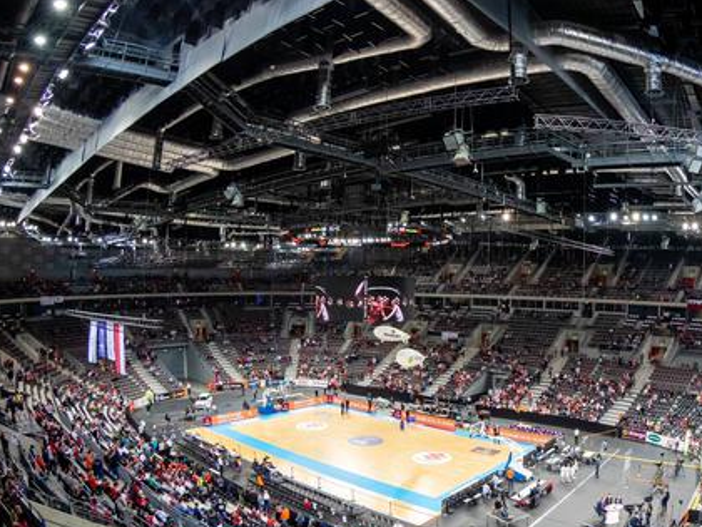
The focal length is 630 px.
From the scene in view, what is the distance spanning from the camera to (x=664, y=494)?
23.1 m

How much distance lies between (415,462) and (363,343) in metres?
23.1

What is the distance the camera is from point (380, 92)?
1989 cm

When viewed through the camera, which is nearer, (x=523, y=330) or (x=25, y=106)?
(x=25, y=106)

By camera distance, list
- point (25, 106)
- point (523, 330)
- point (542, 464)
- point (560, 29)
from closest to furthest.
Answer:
1. point (560, 29)
2. point (25, 106)
3. point (542, 464)
4. point (523, 330)

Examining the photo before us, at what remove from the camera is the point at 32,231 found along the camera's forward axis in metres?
43.7

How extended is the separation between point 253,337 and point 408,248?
17137 millimetres

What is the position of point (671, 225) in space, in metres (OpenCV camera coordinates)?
(18.14, -2.22, 33.81)

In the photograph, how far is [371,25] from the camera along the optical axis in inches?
645

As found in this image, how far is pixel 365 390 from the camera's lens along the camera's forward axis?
46113 mm

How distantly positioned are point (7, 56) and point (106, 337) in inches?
764

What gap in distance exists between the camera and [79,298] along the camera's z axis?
48.3 meters

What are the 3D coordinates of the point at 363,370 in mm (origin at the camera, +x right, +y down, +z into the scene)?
(1078, 8448, 49164)

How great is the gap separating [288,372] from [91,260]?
711 inches

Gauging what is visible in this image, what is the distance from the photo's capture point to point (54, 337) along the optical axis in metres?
44.8

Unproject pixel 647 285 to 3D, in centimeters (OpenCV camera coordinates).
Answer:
(2219, 158, 4455)

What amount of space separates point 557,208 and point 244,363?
28437 millimetres

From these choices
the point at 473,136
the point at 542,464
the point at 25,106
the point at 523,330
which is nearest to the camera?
the point at 25,106

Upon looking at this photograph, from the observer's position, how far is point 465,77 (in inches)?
698

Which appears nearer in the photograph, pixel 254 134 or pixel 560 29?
pixel 560 29

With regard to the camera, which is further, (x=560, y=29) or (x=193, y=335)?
(x=193, y=335)

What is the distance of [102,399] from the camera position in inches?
1439

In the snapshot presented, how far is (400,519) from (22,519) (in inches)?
584
